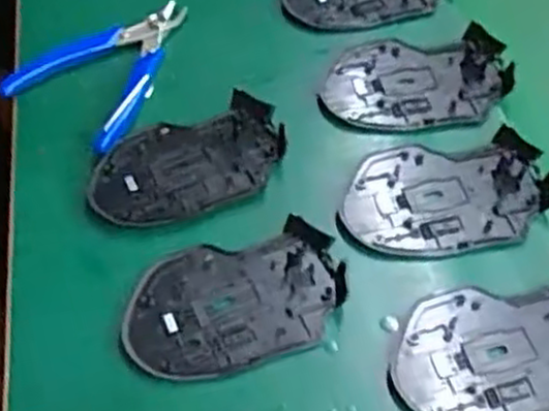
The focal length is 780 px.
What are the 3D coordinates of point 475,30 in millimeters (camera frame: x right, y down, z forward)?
(125, -109, 498)

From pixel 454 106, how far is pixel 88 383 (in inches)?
10.64

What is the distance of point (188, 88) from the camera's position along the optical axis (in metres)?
0.497

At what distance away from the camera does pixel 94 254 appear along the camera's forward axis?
42.4 centimetres

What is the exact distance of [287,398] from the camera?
1.249 ft

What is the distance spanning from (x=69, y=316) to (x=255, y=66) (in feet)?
0.684

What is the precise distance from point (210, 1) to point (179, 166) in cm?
16.5

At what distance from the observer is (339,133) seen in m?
0.473

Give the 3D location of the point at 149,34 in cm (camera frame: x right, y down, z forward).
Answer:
(-8.3, -11.3, 51.6)

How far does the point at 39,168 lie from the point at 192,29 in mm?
154

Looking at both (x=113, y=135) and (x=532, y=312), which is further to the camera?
(x=113, y=135)

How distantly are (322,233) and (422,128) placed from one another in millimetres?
102

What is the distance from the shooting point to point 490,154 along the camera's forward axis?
0.459m

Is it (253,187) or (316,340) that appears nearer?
(316,340)

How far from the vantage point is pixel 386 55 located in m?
0.508

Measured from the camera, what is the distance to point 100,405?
0.380m

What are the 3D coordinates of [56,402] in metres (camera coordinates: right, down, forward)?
(-0.108, 0.097, 0.380)

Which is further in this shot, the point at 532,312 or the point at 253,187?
the point at 253,187

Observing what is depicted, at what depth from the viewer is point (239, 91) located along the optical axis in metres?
0.481

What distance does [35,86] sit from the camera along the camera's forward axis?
50.3 cm

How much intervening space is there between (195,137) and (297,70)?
0.086 m
